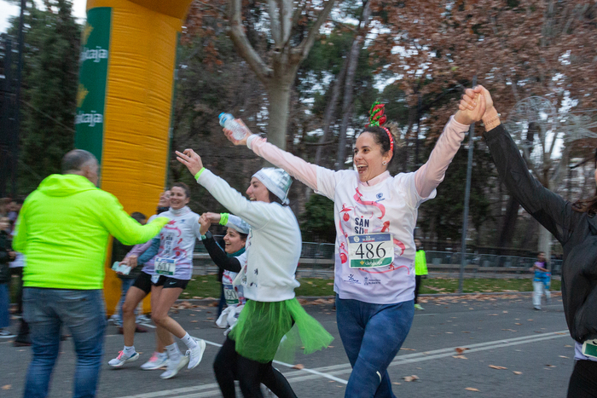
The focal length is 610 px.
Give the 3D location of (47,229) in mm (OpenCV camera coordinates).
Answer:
(-1723, 227, 4483)

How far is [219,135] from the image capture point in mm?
26875

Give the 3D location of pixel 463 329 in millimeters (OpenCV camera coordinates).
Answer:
(3131, 2479, 11134)

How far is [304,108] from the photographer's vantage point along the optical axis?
30025mm

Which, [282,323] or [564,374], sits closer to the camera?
[282,323]

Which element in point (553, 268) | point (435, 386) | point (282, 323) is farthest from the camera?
point (553, 268)

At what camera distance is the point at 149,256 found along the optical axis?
22.7ft

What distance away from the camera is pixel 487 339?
9936mm

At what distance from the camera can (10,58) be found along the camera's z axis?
11024 mm

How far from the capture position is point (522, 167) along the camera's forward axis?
8.60ft

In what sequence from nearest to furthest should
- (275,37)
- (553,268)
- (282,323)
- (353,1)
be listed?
1. (282,323)
2. (275,37)
3. (353,1)
4. (553,268)

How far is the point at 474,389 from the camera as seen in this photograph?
6215mm

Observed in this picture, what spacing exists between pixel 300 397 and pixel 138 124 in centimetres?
598

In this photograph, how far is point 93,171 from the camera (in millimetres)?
4777

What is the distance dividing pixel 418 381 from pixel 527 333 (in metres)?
5.58

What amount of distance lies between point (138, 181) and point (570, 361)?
7.11 metres

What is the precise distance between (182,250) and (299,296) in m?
8.48

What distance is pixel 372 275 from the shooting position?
337 centimetres

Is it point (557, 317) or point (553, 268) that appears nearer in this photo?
point (557, 317)

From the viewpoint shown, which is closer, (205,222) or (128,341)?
(205,222)

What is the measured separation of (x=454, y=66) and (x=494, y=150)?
18071mm

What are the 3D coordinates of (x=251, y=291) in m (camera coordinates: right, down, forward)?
(-0.31, 0.62, 4.12)

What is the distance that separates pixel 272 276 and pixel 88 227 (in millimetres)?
1410
